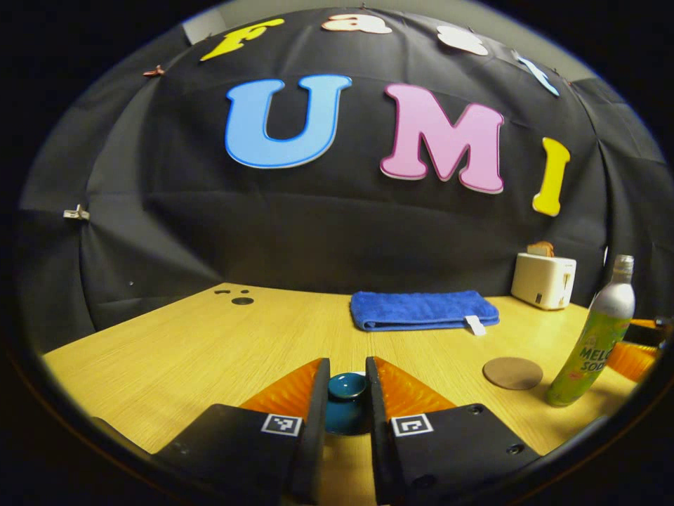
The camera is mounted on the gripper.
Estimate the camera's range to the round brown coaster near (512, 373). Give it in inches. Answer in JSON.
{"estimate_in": 7.5}
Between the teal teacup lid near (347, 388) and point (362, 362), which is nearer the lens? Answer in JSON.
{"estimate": "teal teacup lid near (347, 388)"}
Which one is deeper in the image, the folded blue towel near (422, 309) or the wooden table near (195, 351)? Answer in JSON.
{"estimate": "folded blue towel"}
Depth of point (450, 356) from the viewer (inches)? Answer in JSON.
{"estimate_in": 10.6}
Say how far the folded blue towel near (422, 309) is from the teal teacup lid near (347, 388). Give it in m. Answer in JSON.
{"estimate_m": 0.355}
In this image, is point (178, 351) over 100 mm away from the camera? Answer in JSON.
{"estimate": true}
